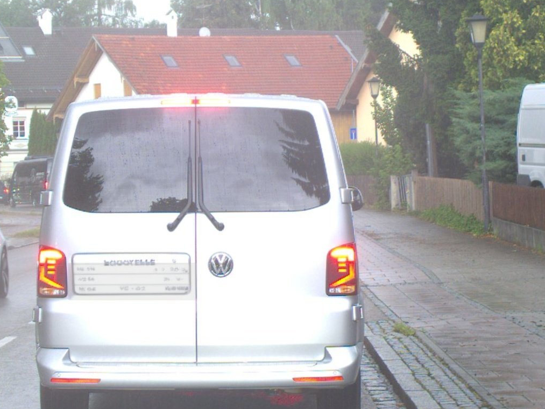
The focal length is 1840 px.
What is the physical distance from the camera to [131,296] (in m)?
9.87

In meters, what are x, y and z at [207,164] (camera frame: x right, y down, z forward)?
(-0.35, -0.21, 9.86)

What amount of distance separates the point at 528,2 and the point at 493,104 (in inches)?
109

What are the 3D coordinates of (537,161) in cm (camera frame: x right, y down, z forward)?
(470, -76, 3295)

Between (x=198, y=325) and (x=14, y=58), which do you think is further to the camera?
(x=14, y=58)

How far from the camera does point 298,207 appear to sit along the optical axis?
9892 mm

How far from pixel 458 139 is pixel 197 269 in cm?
3460

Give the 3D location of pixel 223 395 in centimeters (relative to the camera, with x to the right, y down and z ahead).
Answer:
(-26, 101, 978)

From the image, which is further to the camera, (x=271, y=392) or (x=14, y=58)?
(x=14, y=58)

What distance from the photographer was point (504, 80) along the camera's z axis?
38.2 metres

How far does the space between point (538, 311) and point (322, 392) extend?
9.39 metres

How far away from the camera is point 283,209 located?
988 centimetres

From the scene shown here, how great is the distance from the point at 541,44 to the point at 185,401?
96.0 feet

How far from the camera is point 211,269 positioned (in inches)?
388

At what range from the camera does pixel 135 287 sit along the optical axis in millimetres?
9898

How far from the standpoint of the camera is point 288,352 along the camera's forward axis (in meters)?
9.84

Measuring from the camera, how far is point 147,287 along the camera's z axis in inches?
389

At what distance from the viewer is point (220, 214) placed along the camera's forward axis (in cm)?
986

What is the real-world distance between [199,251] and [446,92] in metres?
33.8

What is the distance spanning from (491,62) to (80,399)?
102 ft
